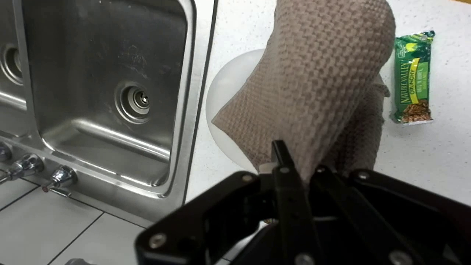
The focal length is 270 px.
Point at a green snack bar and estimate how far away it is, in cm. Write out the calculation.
Pixel: (413, 45)
Edge pixels: (414, 34), (414, 123)
Apparent size = 123 − 34 = 89 px
Physical size ≈ 12.9 cm
Distance = focal length × physical size ÷ apparent size = 270 × 12.9 ÷ 89 = 39.1 cm
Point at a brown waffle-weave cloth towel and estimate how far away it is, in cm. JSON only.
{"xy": [306, 102], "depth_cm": 13.4}
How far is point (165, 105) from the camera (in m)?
0.654
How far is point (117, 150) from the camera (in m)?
0.708
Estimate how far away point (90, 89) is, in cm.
70.0
